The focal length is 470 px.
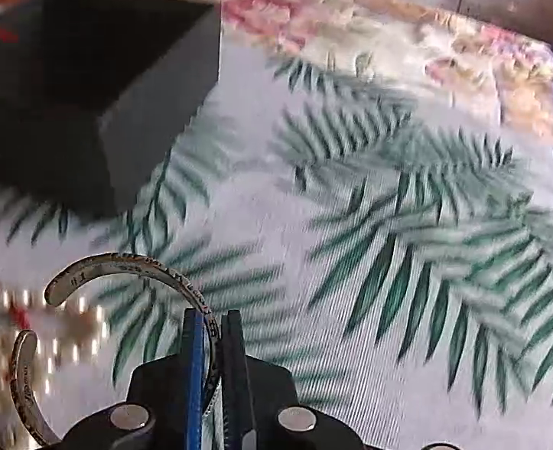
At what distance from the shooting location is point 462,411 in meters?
0.159

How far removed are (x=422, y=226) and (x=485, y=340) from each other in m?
0.064

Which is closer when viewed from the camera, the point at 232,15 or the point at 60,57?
the point at 60,57

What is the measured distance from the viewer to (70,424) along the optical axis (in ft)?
0.456

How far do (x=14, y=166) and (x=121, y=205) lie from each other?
0.179ft

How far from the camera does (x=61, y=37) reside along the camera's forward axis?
266mm

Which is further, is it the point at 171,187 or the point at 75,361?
the point at 171,187

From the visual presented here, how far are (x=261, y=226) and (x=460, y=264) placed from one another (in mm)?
94

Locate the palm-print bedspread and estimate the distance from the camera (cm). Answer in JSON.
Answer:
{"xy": [444, 244], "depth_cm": 21.5}

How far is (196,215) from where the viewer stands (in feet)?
0.686

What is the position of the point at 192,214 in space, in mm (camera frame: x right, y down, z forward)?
(-38, -5, 210)

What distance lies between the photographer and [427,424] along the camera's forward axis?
0.155m

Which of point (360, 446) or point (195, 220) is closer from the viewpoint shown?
point (360, 446)

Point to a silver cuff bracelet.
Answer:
(130, 281)

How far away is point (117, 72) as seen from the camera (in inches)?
10.71

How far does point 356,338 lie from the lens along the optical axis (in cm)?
17.7

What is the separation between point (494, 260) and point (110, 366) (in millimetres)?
177

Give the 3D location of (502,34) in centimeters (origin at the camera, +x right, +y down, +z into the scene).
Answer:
(66.1, -52.8, 115.9)

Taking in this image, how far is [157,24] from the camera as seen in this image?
0.250 metres
